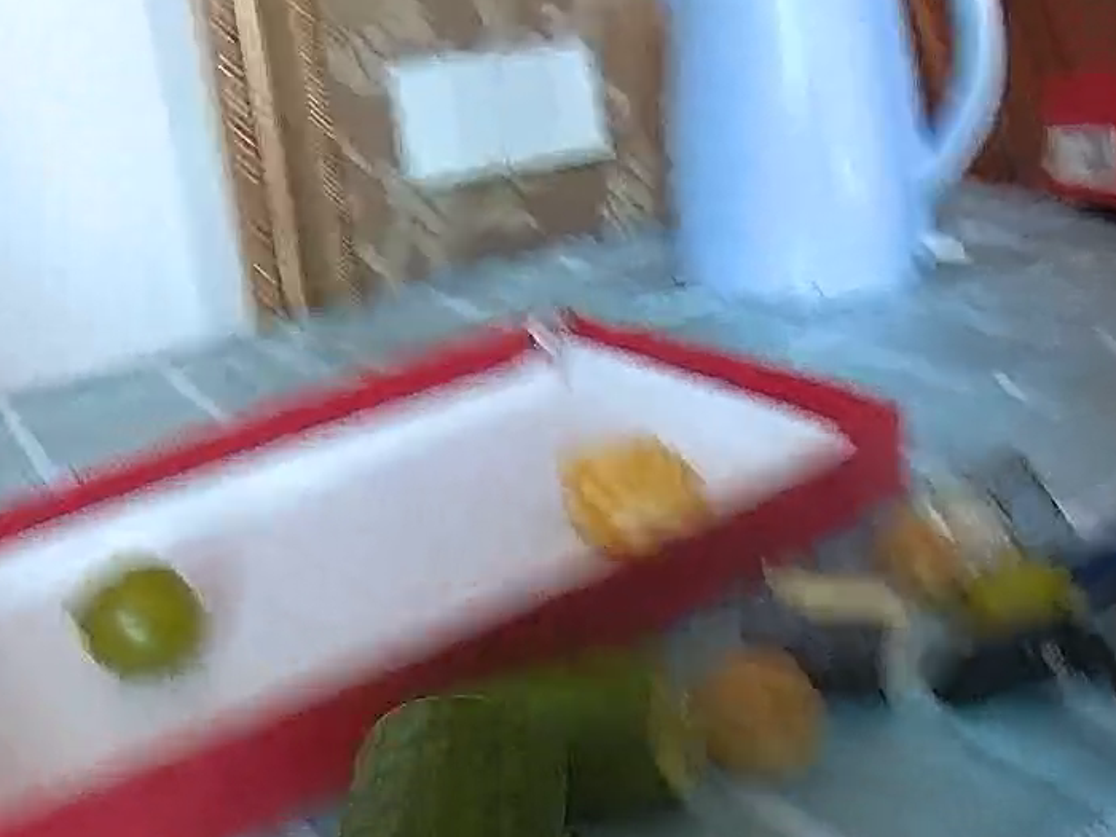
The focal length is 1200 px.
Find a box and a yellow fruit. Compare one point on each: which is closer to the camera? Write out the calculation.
Box: at (375, 541), depth ≈ 40.4 cm
Yellow fruit: at (756, 707), depth ≈ 26.0 cm
Compare the depths: 26.0 < 40.4
Closer to the camera: yellow fruit
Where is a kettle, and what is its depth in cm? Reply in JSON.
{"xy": [810, 158], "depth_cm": 61.0}
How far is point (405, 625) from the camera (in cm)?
35.2
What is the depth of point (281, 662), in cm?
34.0
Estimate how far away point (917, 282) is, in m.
0.648
